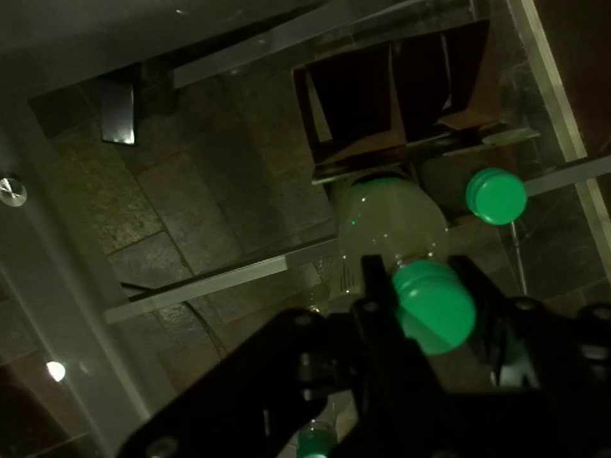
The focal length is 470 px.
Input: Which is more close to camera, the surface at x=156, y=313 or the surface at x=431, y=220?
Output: the surface at x=431, y=220
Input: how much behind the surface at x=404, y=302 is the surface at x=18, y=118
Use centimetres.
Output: 26.6 centimetres, approximately.
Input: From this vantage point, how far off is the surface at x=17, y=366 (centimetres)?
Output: Roughly 141.6 centimetres from the viewpoint.
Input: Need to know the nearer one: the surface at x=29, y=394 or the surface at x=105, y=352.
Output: The surface at x=105, y=352 is closest.
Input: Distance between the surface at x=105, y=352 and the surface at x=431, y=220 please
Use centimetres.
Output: About 40.2 centimetres.
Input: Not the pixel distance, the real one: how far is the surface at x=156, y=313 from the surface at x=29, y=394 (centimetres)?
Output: Just about 124.7 centimetres.
